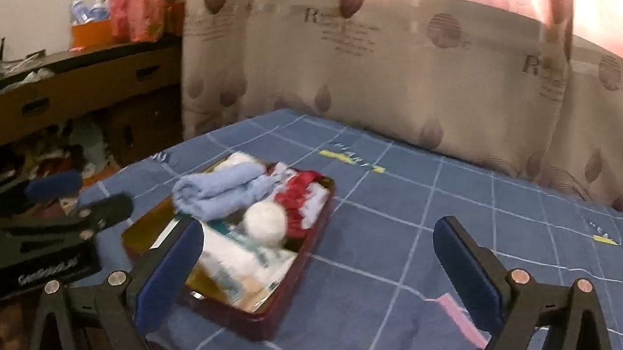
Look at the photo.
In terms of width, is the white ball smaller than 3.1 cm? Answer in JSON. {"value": false}
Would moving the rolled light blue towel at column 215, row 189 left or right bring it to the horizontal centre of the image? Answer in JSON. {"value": "right"}
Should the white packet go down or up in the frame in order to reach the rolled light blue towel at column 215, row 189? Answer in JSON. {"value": "up"}
